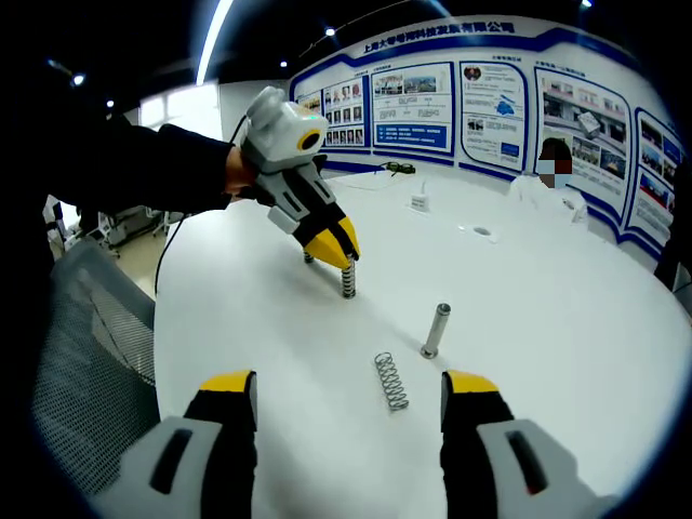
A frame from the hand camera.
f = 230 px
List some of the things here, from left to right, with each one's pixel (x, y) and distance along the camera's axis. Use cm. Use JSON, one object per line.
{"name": "black glasses", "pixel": [396, 168], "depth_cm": 102.2}
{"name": "white power adapter", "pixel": [420, 202], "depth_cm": 51.5}
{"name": "metal pin", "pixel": [429, 350], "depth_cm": 18.7}

